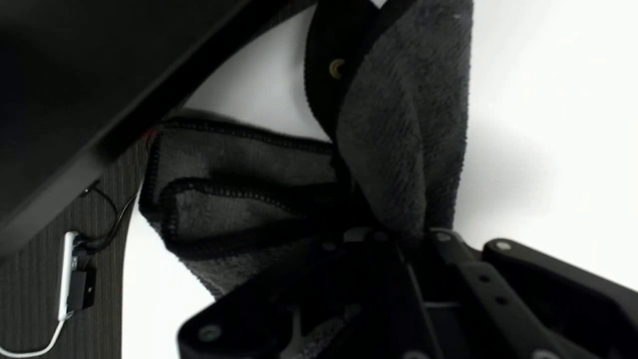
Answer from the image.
the spot at (7, 185) z-depth: 9.8 cm.
the spot at (610, 33) depth: 17.6 cm.
the black cloth seen at (399, 124) distance to camera: 12.6 cm.
the spot at (609, 51) camera distance: 17.6 cm.
dist the black cloth seen at (399, 124) to the spot at (46, 270): 121.5 cm.
the spot at (111, 233) range from camera: 99.4 cm.
measured depth of the spot at (46, 270): 101.1 cm.
